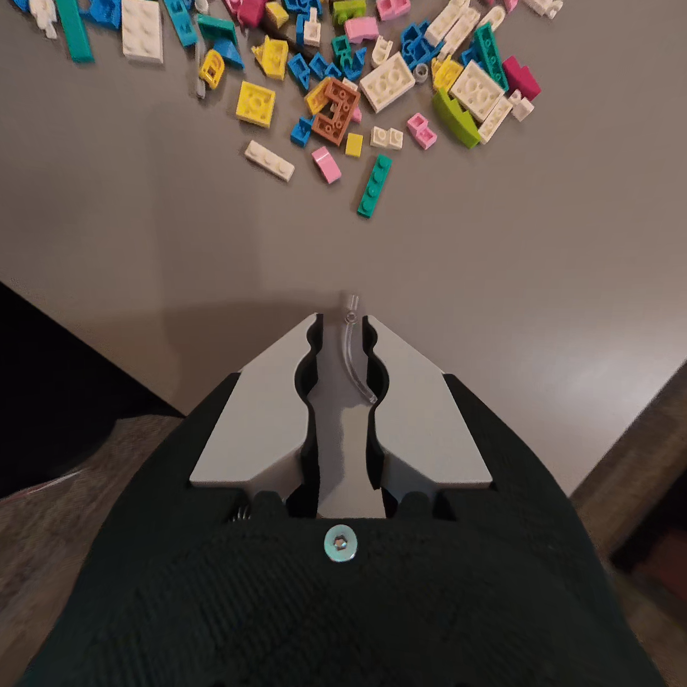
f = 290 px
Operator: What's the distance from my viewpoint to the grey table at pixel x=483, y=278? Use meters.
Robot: Roughly 0.169 meters.
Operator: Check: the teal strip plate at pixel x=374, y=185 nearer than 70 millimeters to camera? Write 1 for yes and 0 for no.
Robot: 0
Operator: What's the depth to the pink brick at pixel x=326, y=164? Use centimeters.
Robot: Around 14.8 centimeters.
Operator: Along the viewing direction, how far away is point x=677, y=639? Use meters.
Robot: It's roughly 1.106 meters from the lens.
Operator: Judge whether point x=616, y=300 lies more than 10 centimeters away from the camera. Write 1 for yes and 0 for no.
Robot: 1
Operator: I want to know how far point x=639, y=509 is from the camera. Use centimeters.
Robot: Around 102.9 centimeters.
